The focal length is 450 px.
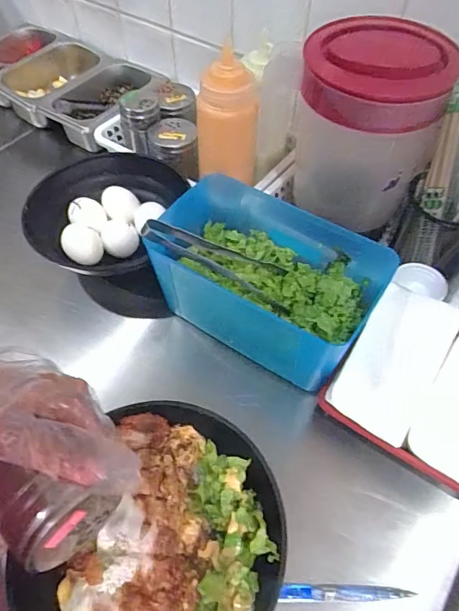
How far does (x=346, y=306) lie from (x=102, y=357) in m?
0.258

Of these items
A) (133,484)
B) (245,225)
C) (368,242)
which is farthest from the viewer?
(245,225)

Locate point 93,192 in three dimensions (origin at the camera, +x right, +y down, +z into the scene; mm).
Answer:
(-163, -135, 536)

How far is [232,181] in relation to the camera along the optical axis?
0.449 m

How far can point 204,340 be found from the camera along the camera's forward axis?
47.1 centimetres

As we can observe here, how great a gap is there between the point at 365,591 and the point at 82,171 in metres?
0.518

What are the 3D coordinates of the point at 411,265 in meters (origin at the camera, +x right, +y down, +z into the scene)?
(0.198, -0.044, 0.489)

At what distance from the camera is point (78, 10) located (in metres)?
0.683

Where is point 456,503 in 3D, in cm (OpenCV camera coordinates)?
(18.9, 16.6, 37.5)

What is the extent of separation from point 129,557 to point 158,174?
40.5 centimetres

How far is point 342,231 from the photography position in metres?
0.422

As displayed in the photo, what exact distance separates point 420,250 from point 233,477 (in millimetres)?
310

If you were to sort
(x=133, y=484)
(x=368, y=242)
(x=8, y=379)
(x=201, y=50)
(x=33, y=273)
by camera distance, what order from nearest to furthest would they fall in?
(x=133, y=484), (x=8, y=379), (x=368, y=242), (x=33, y=273), (x=201, y=50)

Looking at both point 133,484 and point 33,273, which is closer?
point 133,484

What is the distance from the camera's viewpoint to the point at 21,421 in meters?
0.246

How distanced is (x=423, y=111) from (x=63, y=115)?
1.483ft

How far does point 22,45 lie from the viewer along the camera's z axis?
0.755m

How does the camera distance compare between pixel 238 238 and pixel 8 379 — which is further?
pixel 238 238

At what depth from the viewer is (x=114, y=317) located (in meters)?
0.494

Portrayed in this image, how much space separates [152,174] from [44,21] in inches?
16.57

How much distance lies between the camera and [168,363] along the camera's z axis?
1.538ft

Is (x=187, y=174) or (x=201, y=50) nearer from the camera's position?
(x=187, y=174)

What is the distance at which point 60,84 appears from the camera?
0.701m
